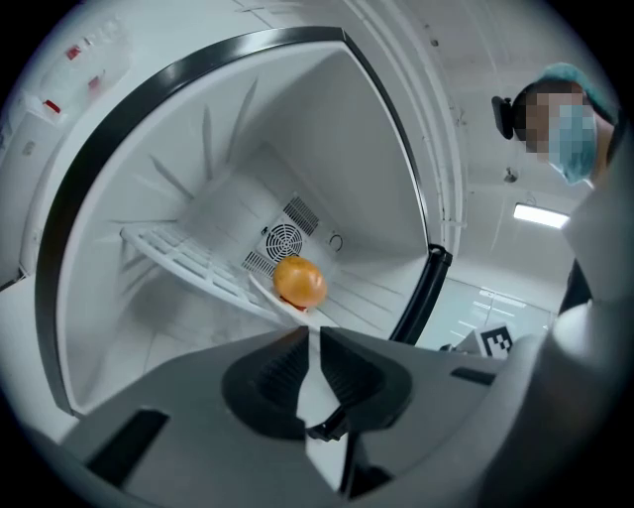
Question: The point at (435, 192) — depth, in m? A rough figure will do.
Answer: 1.50 meters.

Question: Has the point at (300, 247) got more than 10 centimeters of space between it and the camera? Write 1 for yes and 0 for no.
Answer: 1

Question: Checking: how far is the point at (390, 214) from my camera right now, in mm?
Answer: 250 millimeters.

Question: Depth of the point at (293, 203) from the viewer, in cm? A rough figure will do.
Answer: 30 centimeters.

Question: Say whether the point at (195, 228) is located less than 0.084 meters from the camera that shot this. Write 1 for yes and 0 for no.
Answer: 0

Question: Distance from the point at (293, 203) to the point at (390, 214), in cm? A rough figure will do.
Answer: 19 centimeters.

